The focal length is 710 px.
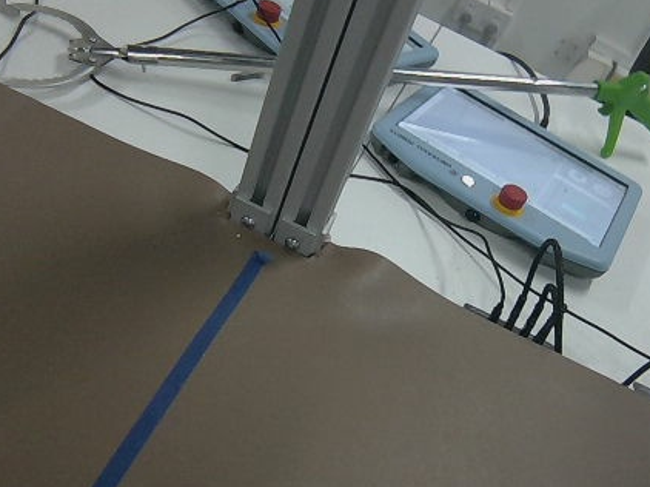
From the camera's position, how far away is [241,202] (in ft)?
1.604

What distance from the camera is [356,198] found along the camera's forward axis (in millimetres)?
748

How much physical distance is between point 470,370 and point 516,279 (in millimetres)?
269

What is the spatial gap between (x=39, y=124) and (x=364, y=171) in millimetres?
359

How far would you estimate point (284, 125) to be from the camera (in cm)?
44.7

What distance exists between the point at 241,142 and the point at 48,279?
14.14 inches

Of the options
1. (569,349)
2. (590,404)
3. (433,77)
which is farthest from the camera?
(433,77)

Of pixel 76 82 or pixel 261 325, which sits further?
pixel 76 82

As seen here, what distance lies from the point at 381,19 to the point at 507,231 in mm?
418

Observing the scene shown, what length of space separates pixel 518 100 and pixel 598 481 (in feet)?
2.208

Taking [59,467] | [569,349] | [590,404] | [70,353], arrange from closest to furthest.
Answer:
[59,467]
[70,353]
[590,404]
[569,349]

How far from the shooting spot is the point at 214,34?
0.883 m

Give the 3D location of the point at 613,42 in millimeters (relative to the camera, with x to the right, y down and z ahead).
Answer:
(930, -648, 2281)

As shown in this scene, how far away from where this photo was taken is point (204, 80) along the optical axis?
81.3 cm

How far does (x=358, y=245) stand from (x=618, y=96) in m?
0.462

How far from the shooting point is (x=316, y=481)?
382mm

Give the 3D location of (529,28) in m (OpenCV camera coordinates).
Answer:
(0.671, -0.706, 2.351)

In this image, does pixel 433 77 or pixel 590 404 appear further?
pixel 433 77

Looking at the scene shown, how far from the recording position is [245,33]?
88.4 centimetres

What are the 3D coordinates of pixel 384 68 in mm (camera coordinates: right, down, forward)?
(34, -98, 406)

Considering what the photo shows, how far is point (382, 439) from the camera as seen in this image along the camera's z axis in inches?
16.27

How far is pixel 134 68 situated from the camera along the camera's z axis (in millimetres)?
789

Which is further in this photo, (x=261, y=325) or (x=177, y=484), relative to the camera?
(x=261, y=325)
